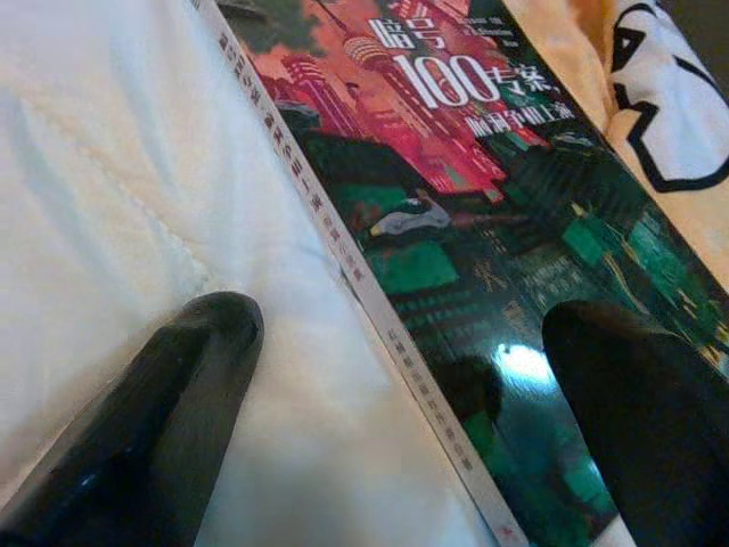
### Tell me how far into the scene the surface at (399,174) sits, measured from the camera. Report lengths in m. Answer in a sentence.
In this image, the depth of the surface at (399,174) is roughly 0.134 metres.

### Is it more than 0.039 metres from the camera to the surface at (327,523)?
yes

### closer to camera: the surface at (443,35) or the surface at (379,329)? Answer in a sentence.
Between the surface at (379,329) and the surface at (443,35), the nearer to the camera turns out to be the surface at (379,329).

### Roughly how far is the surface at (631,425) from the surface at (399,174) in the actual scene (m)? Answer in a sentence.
The 3D distance between the surface at (631,425) and the surface at (399,174) comes to 0.088 metres.

